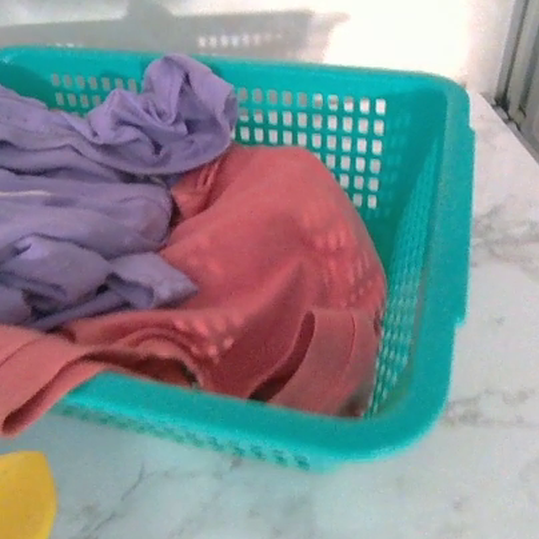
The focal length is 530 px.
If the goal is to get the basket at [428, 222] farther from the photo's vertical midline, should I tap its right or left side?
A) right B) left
B) left
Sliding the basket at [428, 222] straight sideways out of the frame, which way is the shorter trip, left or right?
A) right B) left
A) right
